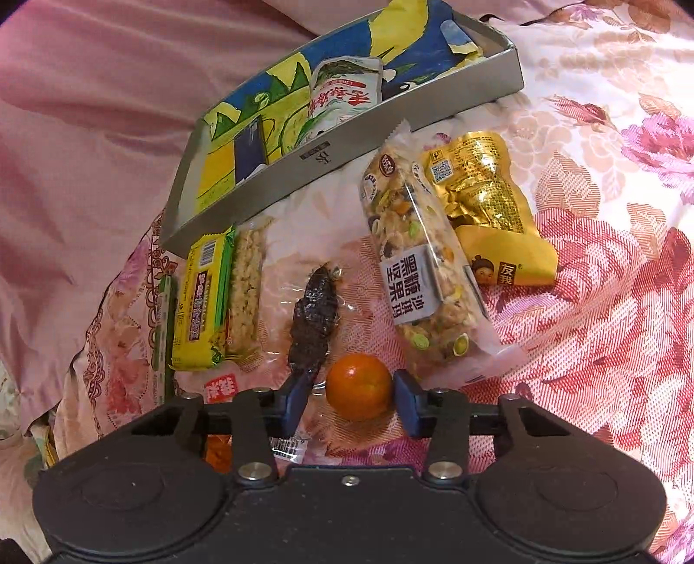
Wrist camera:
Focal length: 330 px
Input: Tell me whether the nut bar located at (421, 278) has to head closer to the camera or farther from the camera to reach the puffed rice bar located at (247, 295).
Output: farther
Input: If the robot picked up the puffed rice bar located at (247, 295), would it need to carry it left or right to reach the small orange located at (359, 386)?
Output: right
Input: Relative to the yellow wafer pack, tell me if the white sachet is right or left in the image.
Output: right
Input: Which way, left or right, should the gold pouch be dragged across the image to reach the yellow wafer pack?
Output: left
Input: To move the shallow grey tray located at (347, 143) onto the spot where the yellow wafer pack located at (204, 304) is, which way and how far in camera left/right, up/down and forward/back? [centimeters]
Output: left by 10 / down by 12 / back by 1
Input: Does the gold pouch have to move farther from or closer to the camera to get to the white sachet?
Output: farther
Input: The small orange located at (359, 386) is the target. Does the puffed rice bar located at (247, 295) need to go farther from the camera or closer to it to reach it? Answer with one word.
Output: closer
